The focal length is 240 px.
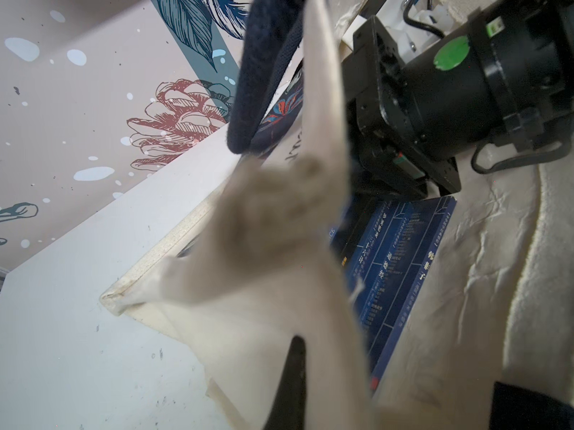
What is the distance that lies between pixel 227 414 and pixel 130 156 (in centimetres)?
50.9

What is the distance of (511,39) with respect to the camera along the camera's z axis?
0.087 meters

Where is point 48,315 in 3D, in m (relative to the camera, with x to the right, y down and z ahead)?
(-0.364, 0.145, 0.401)

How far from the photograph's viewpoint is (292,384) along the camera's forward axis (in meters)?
0.068

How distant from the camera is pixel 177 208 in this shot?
1.433 feet

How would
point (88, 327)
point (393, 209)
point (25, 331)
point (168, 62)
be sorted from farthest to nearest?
point (168, 62) > point (25, 331) > point (88, 327) > point (393, 209)

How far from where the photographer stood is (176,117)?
1.771 feet

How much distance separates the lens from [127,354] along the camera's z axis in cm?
30.7

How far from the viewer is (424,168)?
13.0 centimetres

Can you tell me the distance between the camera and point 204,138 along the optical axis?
1.915 ft

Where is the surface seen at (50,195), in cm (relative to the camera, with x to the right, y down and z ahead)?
(-46.5, -3.6, 51.1)

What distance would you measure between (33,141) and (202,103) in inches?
11.73

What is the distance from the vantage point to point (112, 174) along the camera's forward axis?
0.540 meters

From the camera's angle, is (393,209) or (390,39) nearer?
(390,39)

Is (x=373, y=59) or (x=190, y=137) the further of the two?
(x=190, y=137)

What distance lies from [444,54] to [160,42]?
0.526 m

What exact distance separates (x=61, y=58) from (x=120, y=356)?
449mm

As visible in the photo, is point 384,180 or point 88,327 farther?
point 88,327

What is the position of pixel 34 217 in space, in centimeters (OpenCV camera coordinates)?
(-49.9, 0.5, 51.9)

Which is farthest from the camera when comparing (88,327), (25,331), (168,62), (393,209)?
(168,62)

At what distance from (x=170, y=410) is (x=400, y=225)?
0.274 meters

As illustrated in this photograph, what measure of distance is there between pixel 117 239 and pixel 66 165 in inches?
7.52

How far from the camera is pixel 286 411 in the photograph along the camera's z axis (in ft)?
0.206
